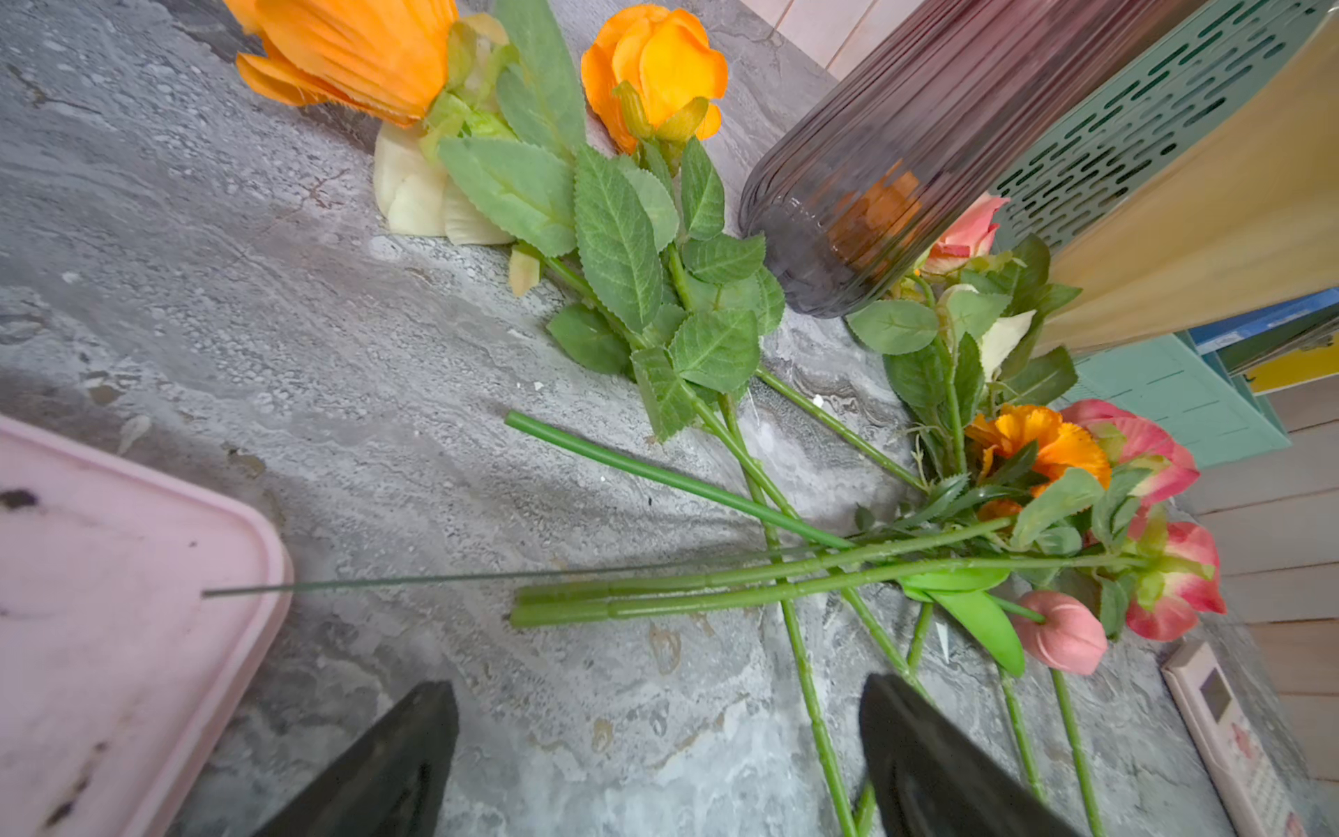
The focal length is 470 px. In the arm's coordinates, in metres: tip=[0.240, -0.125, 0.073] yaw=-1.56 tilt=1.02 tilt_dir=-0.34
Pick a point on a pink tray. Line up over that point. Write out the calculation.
Pink tray: pixel (127, 664)
Spot straight below the gripper: (559, 688)
Error right in the image ≈ -0.090 m
Error up in the image ≈ 0.004 m
Image right, in the arm's axes = (cos(yaw), sin(yaw)) = (cos(-1.56), sin(-1.56)) = (0.011, -1.000)
Image up, in the arm's axes = (-sin(yaw), cos(yaw)) = (1.000, 0.011)
Move = error right × image right + error up × image up = -0.090 × (0.011, -1.000) + 0.004 × (1.000, 0.011) = (0.003, 0.090) m
New position = tip + move = (0.240, -0.125) + (0.003, 0.090) = (0.243, -0.035) m
Length of the move = √(0.003² + 0.090²) = 0.090 m
Lined up before the move (within 0.02 m)? 0.090 ≥ 0.02, so no
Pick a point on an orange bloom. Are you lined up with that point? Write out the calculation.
Orange bloom: pixel (360, 54)
Spot straight below the gripper: (559, 688)
Error right in the image ≈ -0.086 m
Error up in the image ≈ 0.137 m
Image right, in the arm's axes = (cos(yaw), sin(yaw)) = (cos(-1.56), sin(-1.56)) = (0.011, -1.000)
Image up, in the arm's axes = (-sin(yaw), cos(yaw)) = (1.000, 0.011)
Move = error right × image right + error up × image up = -0.086 × (0.011, -1.000) + 0.137 × (1.000, 0.011) = (0.136, 0.088) m
New position = tip + move = (0.240, -0.125) + (0.136, 0.088) = (0.376, -0.037) m
Length of the move = √(0.136² + 0.088²) = 0.162 m
Lined up (within 0.02 m)? 0.162 ≥ 0.02, so no
